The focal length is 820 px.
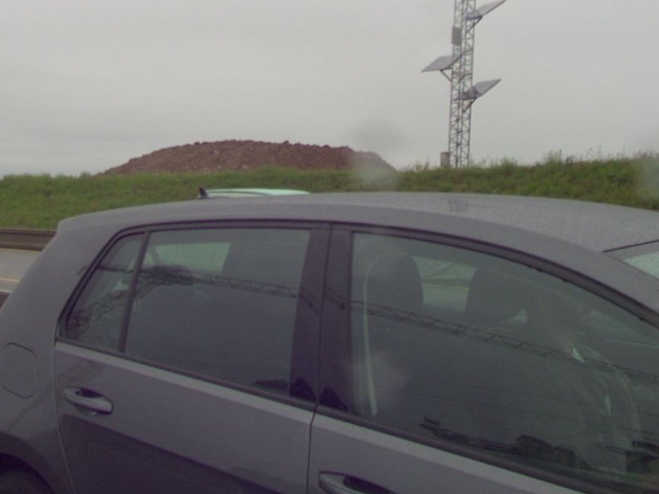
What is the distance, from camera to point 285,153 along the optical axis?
42.5 metres

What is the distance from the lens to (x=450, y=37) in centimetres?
3469

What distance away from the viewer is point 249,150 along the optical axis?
139 ft

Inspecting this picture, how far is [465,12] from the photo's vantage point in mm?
34341

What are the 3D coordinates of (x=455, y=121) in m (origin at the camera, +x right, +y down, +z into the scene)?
(5.22, -5.15, 34.85)

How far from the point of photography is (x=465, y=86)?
3455 cm

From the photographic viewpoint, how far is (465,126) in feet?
113

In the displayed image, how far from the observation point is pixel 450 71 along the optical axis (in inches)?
1363

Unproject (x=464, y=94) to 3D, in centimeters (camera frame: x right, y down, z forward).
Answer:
(549, -611, 3407)

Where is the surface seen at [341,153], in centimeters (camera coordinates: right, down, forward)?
(64, -503, 4473)

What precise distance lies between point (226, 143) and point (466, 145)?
15.2m

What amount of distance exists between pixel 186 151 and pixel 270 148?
5.66 m

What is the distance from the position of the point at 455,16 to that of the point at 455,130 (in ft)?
15.2

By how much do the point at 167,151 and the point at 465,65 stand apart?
20.2 meters

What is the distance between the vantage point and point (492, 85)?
111 feet

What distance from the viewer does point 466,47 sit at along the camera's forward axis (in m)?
34.6
